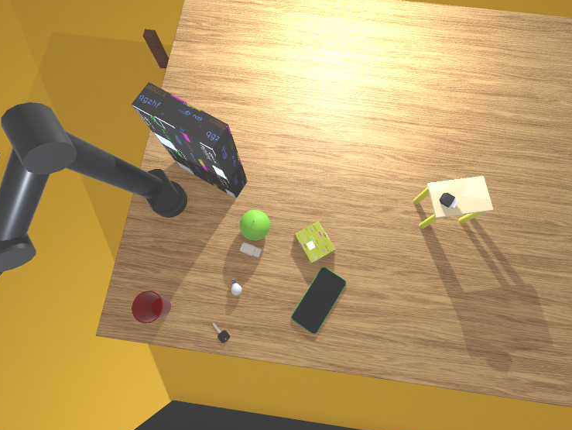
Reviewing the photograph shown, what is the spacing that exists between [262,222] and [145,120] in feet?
1.14

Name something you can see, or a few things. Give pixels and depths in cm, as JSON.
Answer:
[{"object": "cup", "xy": [150, 307], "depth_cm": 88.5}, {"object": "box", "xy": [314, 242], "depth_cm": 90.3}, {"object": "plug", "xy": [250, 249], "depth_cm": 90.8}, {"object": "phone", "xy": [318, 300], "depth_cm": 88.5}]

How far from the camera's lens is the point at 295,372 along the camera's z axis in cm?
164.7

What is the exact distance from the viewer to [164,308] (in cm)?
82.4

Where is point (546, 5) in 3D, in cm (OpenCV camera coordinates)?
(158.8, -128.1, 215.9)

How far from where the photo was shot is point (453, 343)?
0.86m

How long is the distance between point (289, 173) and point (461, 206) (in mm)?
438

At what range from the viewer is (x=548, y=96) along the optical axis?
3.386 ft

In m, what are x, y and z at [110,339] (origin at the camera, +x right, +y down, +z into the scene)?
(-0.832, 0.590, 1.696)

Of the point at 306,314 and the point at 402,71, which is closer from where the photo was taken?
the point at 306,314

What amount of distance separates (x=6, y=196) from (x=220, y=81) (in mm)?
670

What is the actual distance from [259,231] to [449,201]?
44.5cm

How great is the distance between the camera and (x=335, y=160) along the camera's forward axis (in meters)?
0.99

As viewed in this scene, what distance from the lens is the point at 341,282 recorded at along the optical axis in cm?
89.6

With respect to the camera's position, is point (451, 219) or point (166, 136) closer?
point (166, 136)

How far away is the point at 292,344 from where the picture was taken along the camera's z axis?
2.846 ft

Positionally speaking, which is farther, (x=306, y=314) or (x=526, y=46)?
(x=526, y=46)

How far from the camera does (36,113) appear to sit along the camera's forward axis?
1.697 feet
